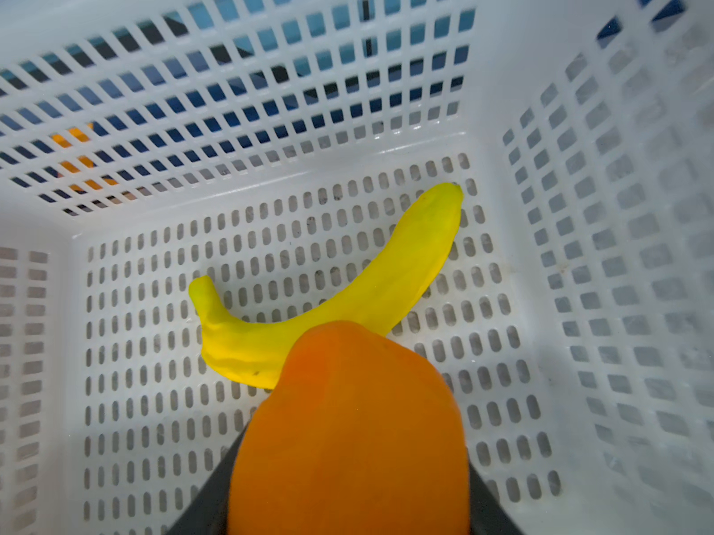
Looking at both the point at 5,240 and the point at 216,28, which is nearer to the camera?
the point at 216,28

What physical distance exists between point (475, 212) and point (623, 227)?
67mm

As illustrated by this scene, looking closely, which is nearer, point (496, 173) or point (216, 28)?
point (216, 28)

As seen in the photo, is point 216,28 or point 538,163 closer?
point 216,28

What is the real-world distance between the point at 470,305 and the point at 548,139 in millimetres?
81

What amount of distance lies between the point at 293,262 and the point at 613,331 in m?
0.150

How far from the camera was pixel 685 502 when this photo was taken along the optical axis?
0.108 metres

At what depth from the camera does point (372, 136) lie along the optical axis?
0.561 ft

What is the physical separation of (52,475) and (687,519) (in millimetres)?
290

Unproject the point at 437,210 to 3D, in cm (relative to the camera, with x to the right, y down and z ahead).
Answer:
(3.9, -2.6, 14.7)

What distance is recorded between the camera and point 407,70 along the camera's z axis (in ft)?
0.464

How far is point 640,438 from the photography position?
0.119 m

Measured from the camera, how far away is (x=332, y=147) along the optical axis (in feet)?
0.568

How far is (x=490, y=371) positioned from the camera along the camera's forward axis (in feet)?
0.514

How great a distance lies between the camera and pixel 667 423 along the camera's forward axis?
0.360ft

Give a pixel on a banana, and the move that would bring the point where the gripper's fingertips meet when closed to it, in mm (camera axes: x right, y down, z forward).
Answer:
(342, 297), offset (-1, -35, 44)

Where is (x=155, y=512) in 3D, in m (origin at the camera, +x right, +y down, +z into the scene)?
(-0.110, 0.125, 0.162)

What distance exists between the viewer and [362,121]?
16.3cm

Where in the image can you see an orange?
(351, 417)
